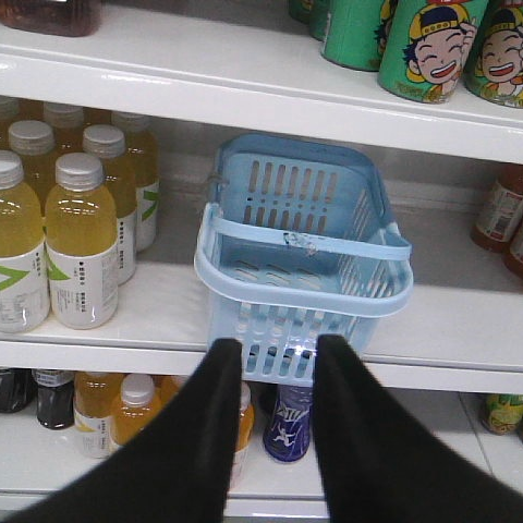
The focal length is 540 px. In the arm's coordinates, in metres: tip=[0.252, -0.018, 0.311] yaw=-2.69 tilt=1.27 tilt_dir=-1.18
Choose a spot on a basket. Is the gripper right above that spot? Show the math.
Basket: pixel (292, 320)
Spot straight below the gripper: below the image
Error right in the image ≈ 0.069 m
Error up in the image ≈ 0.254 m
Image right, in the arm's axes = (cos(yaw), sin(yaw)) = (cos(-2.69), sin(-2.69)) = (-0.900, -0.436)
Image up, in the arm's axes = (-sin(yaw), cos(yaw)) = (0.436, -0.900)
Move = error right × image right + error up × image up = 0.069 × (-0.900, -0.436) + 0.254 × (0.436, -0.900) = (0.049, -0.259) m
Goal = tip + move = (0.252, -0.018) + (0.049, -0.259) = (0.301, -0.277) m
Length of the move = √(0.049² + (-0.259)²) = 0.264 m
Lined up (within 0.02 m)? 0.264 ≥ 0.02, so no
